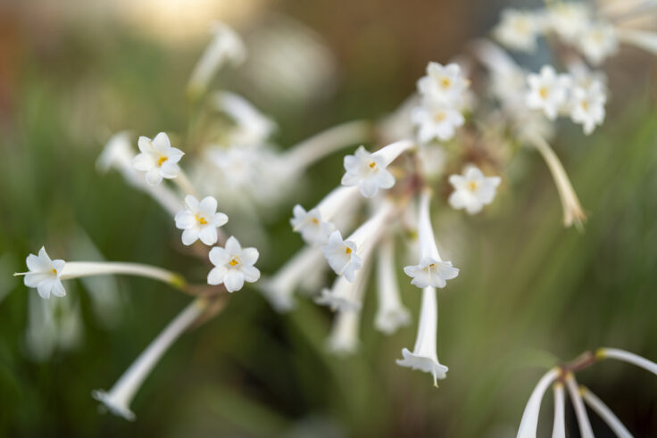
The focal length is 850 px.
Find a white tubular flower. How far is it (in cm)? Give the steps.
Location: (147, 363)
Edge pixels: (108, 409), (202, 299)
Size in pixels = sqrt((202 - 108)^2 + (409 - 299)^2) = 145 px
Physical size ≈ 4.4 cm
Distance from the camera = focal length * physical size / size in pixels = 850 * 4.4 / 145 = 25.8 cm
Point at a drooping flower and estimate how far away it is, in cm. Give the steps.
Location: (426, 340)
Edge pixels: (428, 286), (434, 385)
Size in pixels = sqrt((434 - 428)^2 + (385 - 286)^2) = 99 px
Physical size ≈ 2.7 cm
Distance from the camera = focal length * physical size / size in pixels = 850 * 2.7 / 99 = 23.2 cm
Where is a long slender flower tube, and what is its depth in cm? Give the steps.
Location: (70, 270)
Edge pixels: (14, 274), (184, 279)
Size in pixels = sqrt((184 - 14)^2 + (279 - 274)^2) = 170 px
Physical size ≈ 4.6 cm
Distance from the camera = focal length * physical size / size in pixels = 850 * 4.6 / 170 = 23.0 cm
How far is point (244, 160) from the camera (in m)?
0.281
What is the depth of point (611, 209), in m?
0.303
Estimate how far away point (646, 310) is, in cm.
29.3
